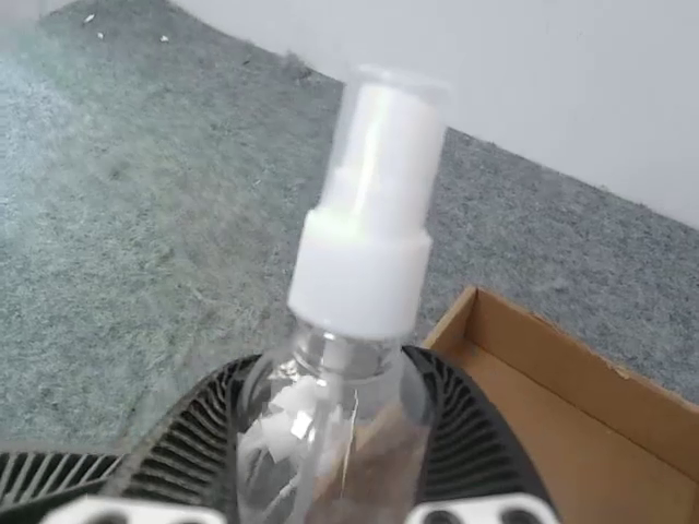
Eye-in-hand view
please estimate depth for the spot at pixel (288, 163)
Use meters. From the lens, the spot at pixel (288, 163) is about 0.448m away.
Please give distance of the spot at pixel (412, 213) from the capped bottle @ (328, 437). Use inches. The Euclidean distance from the spot at pixel (412, 213) to the capped bottle @ (328, 437) measures 1.9in.
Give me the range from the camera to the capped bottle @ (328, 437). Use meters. Relative to the camera, the capped bottle @ (328, 437) sits at a depth of 0.099m.
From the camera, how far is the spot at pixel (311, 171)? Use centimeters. The z-distance from the camera to the spot at pixel (311, 171) is 44.3cm.
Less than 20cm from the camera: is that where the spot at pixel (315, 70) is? No.
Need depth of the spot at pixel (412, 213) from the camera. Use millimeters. The z-distance from the camera to the spot at pixel (412, 213) is 89mm.
